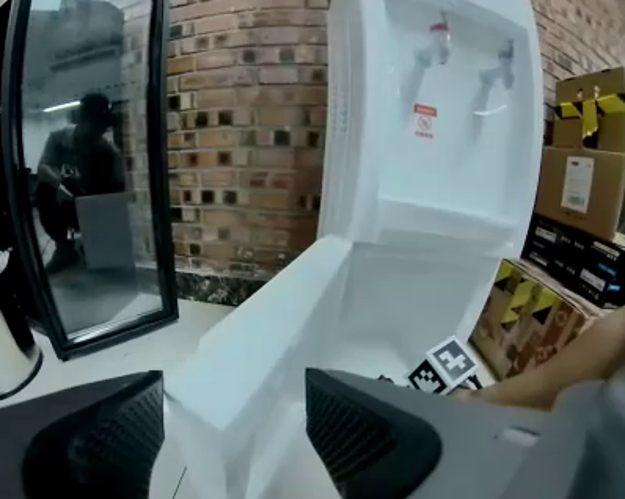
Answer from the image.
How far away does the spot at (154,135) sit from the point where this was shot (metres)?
0.456 metres.
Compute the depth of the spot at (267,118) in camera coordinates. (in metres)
0.620 metres.
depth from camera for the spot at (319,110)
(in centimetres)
62.2 centimetres.
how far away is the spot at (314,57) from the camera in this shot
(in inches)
22.4 inches.
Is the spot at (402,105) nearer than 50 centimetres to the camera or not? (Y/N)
Y.
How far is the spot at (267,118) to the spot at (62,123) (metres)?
0.526 metres.
